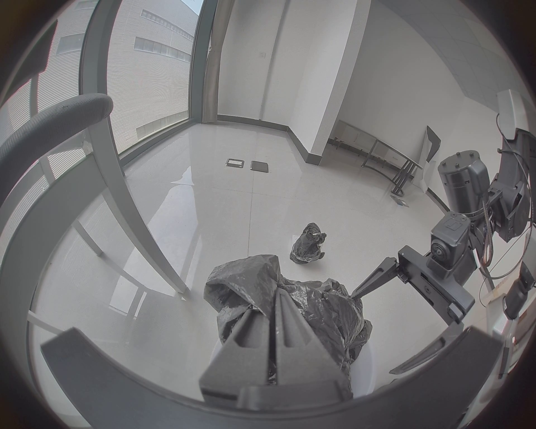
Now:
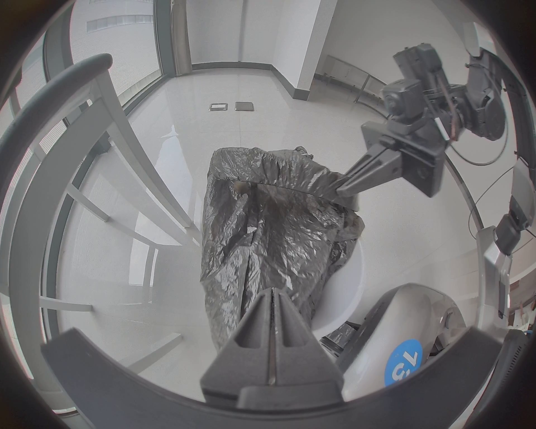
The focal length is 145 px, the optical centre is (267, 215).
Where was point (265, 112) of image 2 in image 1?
[278, 175]
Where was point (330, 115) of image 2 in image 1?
[339, 181]
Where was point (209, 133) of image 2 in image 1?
[221, 189]
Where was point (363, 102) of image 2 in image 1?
[370, 165]
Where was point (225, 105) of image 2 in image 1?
[242, 162]
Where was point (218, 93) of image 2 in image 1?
[236, 148]
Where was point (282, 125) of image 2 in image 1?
[294, 191]
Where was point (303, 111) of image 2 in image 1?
[314, 177]
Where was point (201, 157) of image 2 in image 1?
[209, 214]
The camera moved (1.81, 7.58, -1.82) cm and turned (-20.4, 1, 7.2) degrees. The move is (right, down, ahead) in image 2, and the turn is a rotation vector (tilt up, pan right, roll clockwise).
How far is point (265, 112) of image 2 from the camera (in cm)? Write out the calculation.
In image 1: (278, 175)
Lens distortion: too large to triangulate
Depth by eye ≈ 80.2 cm
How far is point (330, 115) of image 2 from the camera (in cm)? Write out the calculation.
In image 1: (339, 181)
Lens distortion: too large to triangulate
Depth by eye ≈ 96.1 cm
